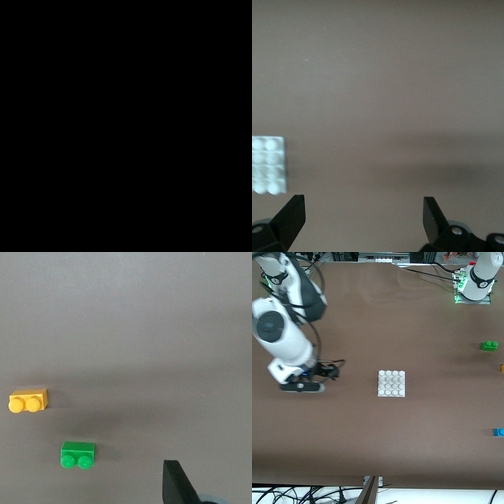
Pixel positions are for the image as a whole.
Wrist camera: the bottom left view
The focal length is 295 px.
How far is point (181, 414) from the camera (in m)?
0.578
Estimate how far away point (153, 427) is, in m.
0.584
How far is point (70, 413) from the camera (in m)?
0.585
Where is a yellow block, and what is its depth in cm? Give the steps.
Pixel: (28, 401)
Endpoints: (9, 402), (47, 400)
Apparent span = √((47 - 9)² + (402 - 400)²) = 38 px
Real span ≈ 6.9 cm
Distance = focal length × real span / apparent span = 295 × 6.9 / 38 = 53.6 cm
